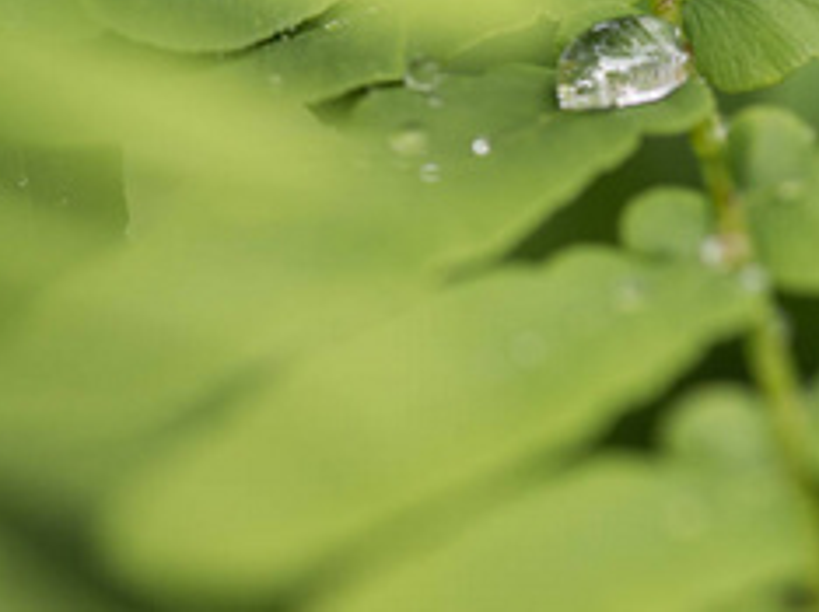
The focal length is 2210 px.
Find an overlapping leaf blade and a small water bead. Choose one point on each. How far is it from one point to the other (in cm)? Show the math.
Overlapping leaf blade: pixel (414, 417), depth ≈ 8.0 cm
Small water bead: pixel (621, 64), depth ≈ 9.9 cm
Gap across the image ≈ 1.5 cm
Depth gap = 9.9 - 8.0 = 1.9 cm
Straight-line distance = sqrt(gap across the image^2 + depth gap^2) = sqrt(1.5^2 + 1.9^2) = 2.4 cm
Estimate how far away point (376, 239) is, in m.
0.09
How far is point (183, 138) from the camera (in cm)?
8.6
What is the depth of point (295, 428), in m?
0.08
